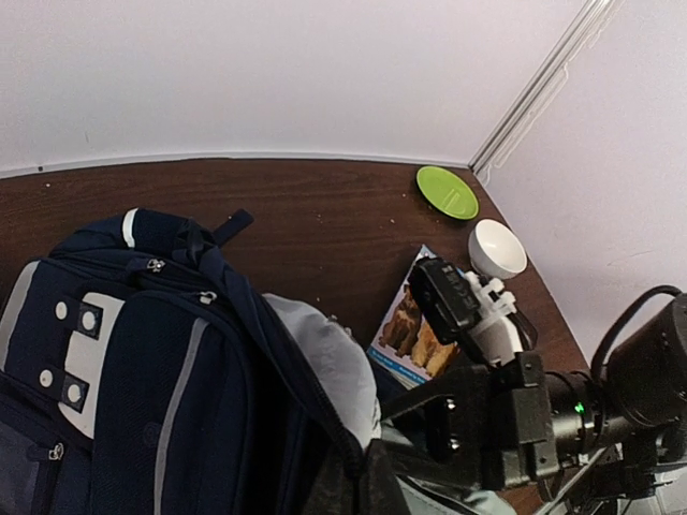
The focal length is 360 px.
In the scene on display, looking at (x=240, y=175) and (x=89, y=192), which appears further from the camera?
(x=240, y=175)

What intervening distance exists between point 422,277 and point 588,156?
673mm

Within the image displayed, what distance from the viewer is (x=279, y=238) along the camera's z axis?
523mm

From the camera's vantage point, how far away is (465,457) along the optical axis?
15.4 centimetres

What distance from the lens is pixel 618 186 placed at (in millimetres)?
589

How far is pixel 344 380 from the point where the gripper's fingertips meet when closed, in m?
0.026

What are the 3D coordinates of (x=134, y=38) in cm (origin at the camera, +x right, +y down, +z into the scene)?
(-29.6, -31.4, 36.1)

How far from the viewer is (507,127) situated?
2.617 feet

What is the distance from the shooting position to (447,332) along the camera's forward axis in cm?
21.2

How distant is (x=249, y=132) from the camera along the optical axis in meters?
0.584

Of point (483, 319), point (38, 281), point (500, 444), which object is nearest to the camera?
point (500, 444)

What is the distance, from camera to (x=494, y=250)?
0.626m

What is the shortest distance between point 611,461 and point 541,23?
85.3cm

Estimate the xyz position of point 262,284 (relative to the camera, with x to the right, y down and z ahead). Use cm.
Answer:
(-11.9, 2.2, 47.0)

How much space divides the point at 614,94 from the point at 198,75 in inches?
30.91

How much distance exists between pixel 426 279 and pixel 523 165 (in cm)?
73.7

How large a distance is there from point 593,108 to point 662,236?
0.307 metres

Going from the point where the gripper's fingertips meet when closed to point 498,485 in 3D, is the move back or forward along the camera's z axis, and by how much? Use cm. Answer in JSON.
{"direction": "forward", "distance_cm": 4.0}

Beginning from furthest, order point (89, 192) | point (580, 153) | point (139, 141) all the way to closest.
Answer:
point (580, 153) > point (139, 141) > point (89, 192)

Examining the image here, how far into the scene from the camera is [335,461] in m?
0.078

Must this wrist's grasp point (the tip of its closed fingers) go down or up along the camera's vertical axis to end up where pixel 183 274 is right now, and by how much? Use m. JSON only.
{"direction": "up", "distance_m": 0.048}

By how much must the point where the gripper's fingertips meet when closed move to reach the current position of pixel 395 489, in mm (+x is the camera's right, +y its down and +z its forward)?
(8, -5, -26)

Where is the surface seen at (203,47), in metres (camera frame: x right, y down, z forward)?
(-0.213, -0.317, 0.421)

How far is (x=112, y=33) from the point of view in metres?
0.338

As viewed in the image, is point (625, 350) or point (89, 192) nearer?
point (625, 350)

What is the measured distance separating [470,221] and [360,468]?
71.3cm

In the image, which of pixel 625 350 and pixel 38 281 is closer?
pixel 625 350
